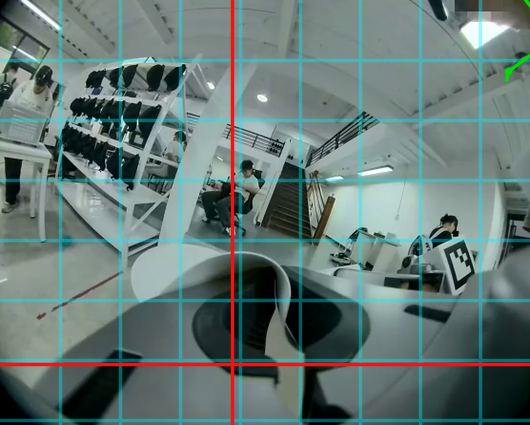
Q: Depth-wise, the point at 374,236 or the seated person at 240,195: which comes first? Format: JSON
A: {"answer": "seated person at 240,195"}
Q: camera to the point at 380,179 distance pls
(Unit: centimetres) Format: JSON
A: {"answer_cm": 321}
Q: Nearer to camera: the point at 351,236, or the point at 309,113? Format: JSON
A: {"answer": "point at 351,236"}
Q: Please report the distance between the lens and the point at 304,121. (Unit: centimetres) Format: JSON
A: {"answer_cm": 634}
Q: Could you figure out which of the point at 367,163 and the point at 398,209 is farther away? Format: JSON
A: {"answer": "point at 367,163"}
